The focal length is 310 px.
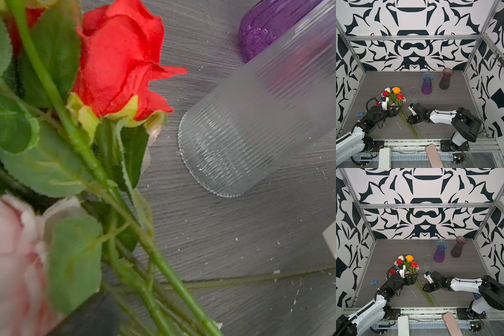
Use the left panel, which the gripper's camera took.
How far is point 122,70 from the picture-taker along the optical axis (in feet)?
0.49

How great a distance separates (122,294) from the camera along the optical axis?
21.2cm

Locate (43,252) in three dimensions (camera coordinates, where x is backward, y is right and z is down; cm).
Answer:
(-12.7, -3.9, 2.6)

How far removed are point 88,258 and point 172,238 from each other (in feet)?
0.39

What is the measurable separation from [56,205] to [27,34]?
60mm

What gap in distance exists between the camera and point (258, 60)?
0.21m

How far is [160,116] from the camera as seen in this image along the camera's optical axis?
0.17m

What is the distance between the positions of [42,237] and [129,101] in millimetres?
62

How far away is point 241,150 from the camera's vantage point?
0.23 metres

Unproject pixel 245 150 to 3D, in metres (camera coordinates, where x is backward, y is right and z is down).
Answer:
(-0.228, 0.058, -0.013)

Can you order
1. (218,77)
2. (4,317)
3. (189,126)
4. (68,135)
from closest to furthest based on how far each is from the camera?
(4,317)
(68,135)
(189,126)
(218,77)

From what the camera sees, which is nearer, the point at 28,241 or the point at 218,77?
the point at 28,241

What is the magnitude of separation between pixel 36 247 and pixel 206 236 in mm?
151

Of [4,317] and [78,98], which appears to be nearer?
[4,317]

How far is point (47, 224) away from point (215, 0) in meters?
0.35

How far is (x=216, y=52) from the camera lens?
34.6cm

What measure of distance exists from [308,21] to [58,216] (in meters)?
0.17

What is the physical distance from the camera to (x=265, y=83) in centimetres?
20.3

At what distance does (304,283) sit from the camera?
0.935 ft

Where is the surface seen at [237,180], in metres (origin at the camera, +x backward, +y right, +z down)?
(-0.254, 0.058, 0.010)

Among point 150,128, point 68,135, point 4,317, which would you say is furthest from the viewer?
point 150,128

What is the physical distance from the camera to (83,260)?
0.13m
